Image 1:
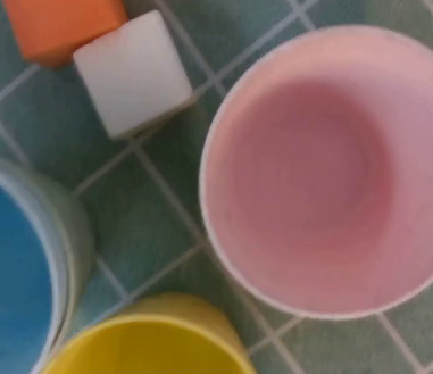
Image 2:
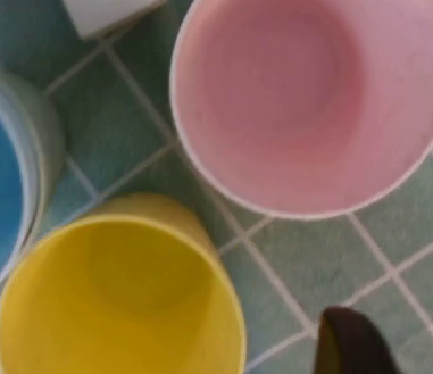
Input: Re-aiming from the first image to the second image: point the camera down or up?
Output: Down.
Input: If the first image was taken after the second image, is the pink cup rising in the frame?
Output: No.
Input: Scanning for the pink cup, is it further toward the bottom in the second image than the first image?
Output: No.
